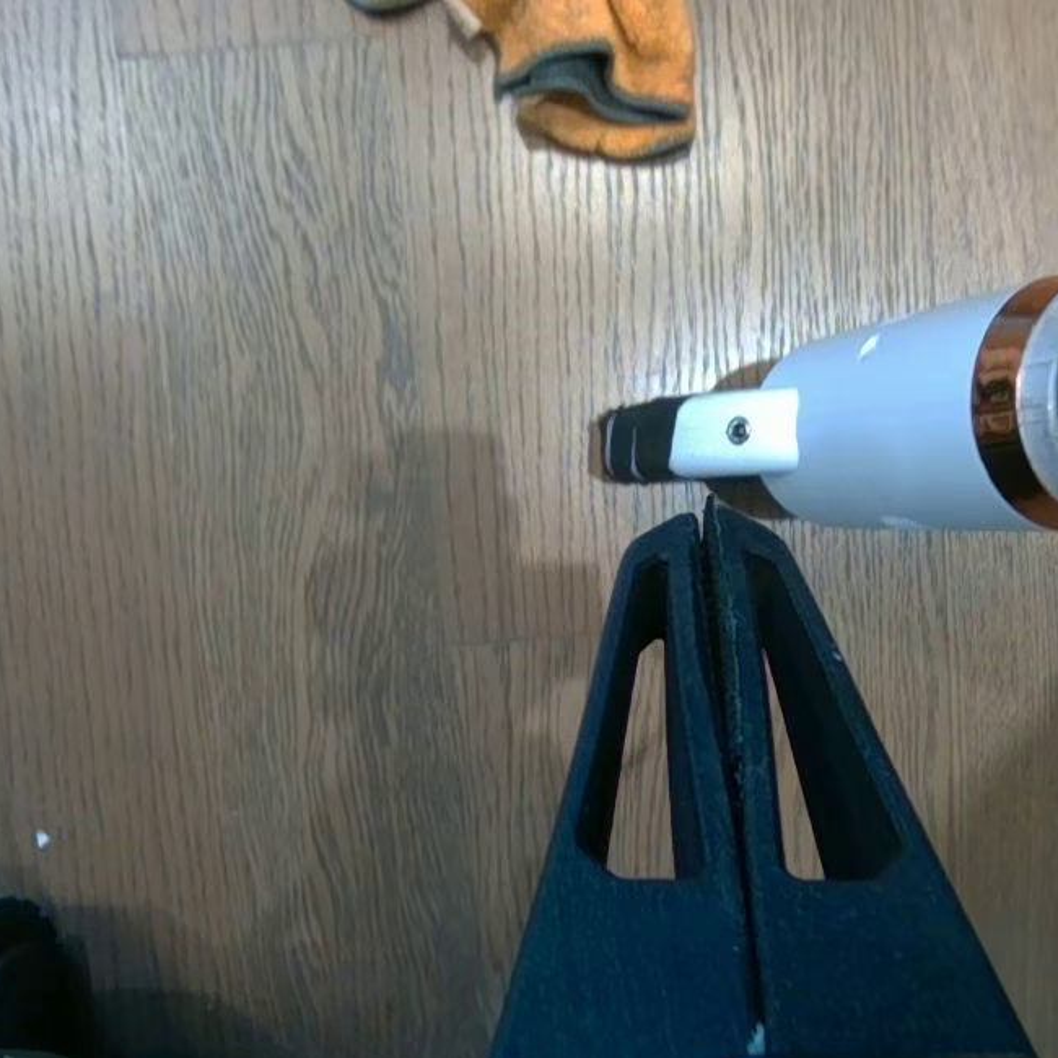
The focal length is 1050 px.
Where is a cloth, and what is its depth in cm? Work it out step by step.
Pixel: (596, 54)
Edge pixels: (495, 80), (694, 80)
Span in the image = 694 - 495 = 199 px
Real span ~ 9.3 cm
Depth = focal length * real span / span in the image = 1050 * 9.3 / 199 = 49.1 cm
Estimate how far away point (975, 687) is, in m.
0.523
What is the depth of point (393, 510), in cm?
51.4
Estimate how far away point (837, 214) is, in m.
0.496
